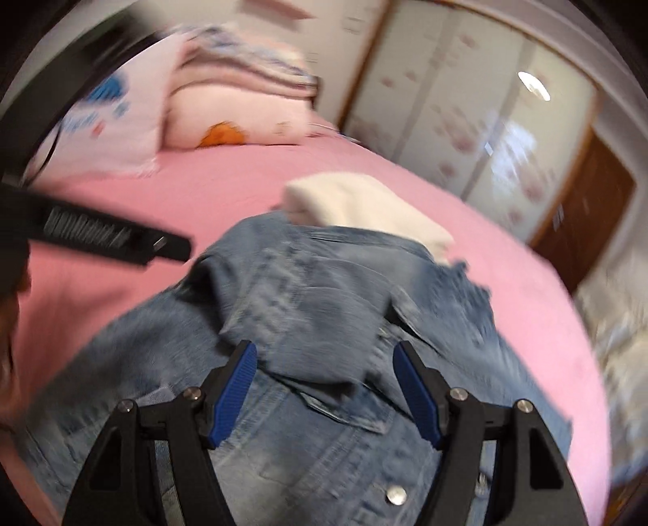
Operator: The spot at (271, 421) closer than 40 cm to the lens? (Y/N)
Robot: Y
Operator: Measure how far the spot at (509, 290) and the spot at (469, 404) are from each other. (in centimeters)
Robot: 65.8 cm
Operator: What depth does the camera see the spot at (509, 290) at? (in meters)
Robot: 0.538 m
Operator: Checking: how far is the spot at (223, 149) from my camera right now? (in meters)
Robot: 0.655 m
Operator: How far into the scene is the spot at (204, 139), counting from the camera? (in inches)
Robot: 22.9 in
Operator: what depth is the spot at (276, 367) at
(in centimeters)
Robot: 20.5 cm
